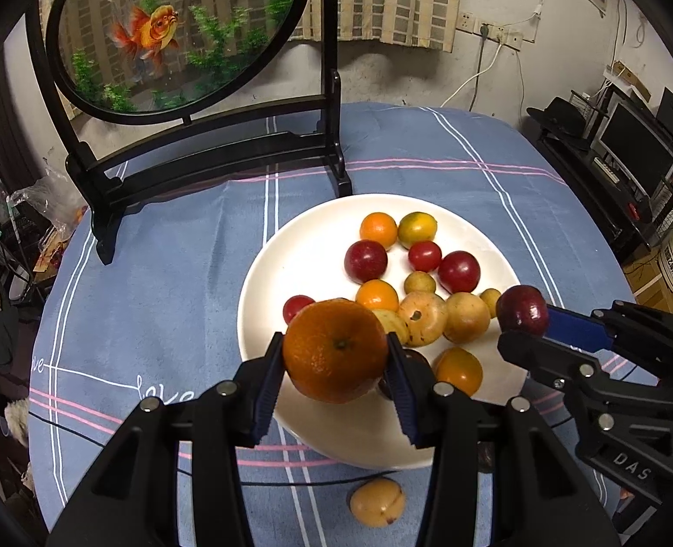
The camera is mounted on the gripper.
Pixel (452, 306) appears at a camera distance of 0.204 m.
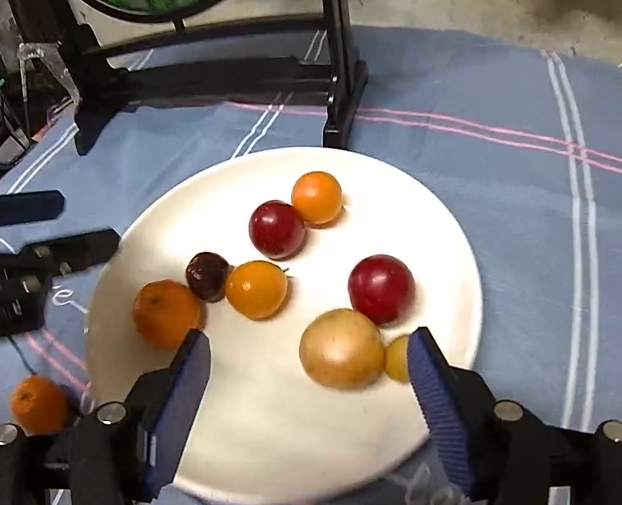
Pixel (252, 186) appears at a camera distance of 0.310 m.
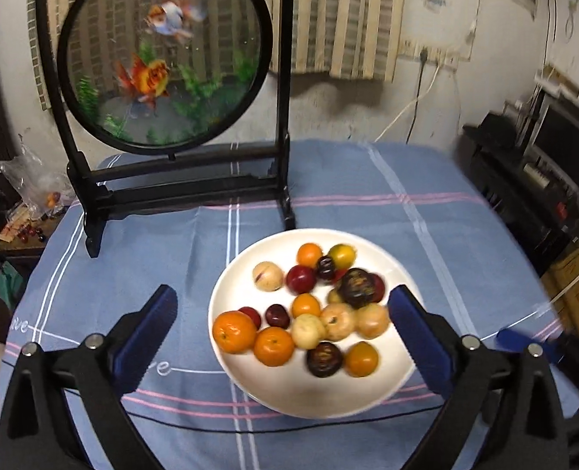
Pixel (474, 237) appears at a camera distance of 0.398 m.
